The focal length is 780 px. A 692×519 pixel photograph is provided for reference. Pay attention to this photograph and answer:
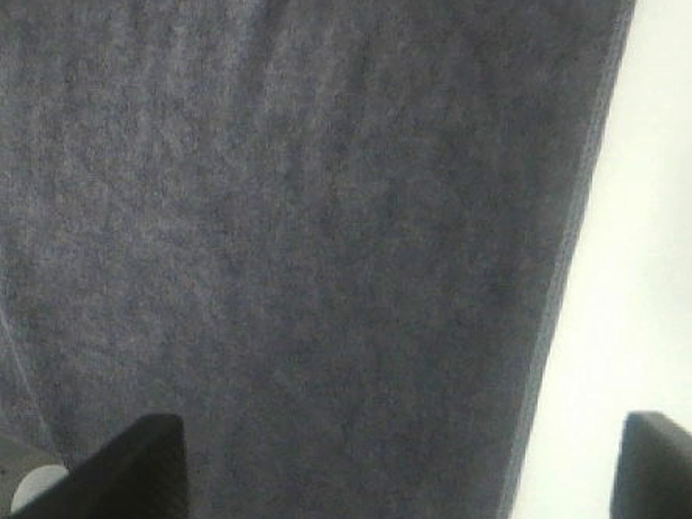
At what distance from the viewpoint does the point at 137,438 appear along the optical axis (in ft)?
0.351

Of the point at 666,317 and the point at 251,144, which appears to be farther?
the point at 251,144

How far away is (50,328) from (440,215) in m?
0.222

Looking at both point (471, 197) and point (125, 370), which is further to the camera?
point (125, 370)

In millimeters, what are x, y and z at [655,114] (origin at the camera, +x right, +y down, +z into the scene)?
(109, -51, 271)

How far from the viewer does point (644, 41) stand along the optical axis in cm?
26.9

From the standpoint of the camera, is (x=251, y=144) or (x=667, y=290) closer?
(x=667, y=290)

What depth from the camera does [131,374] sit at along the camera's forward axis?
15.63 inches

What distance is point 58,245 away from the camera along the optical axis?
405 mm

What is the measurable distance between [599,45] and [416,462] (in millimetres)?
183

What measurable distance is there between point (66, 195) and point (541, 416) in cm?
25.2

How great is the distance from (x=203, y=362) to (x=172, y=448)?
10.47 inches

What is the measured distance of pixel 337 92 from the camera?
32.4 centimetres

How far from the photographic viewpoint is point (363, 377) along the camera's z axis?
0.338 meters

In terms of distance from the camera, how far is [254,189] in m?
0.348

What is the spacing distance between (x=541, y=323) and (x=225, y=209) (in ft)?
0.493

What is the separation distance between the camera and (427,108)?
1.009 feet

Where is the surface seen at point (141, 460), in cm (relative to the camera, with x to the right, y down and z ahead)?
(-2.6, 2.6, 10.2)

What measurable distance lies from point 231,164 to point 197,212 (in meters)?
0.030

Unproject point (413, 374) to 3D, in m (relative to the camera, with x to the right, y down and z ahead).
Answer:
(0.029, 0.049, 0.327)

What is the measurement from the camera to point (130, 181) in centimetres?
37.9
